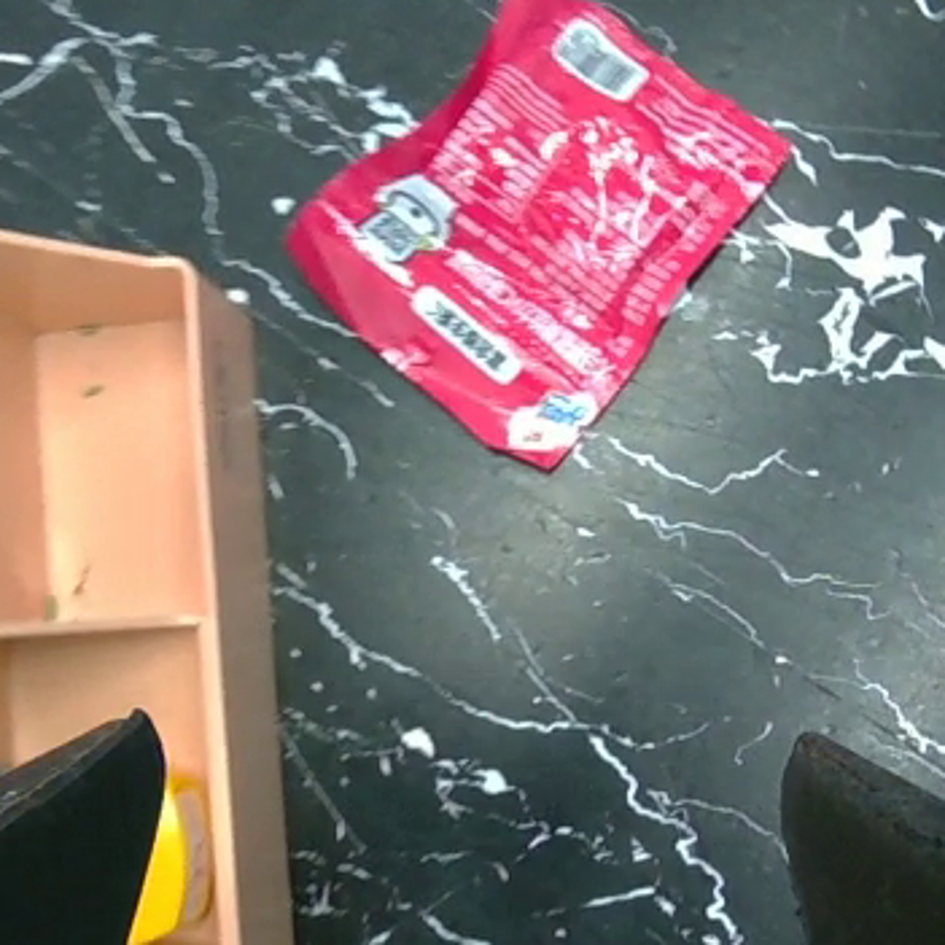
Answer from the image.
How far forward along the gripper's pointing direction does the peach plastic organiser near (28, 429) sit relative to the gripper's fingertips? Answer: 14 cm or so.
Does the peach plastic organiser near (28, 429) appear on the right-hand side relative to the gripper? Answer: no
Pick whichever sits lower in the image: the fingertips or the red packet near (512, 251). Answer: In the image, the fingertips appear lower than the red packet near (512, 251).
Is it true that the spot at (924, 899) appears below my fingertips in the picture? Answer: Yes.
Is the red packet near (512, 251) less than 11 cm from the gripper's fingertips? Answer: no
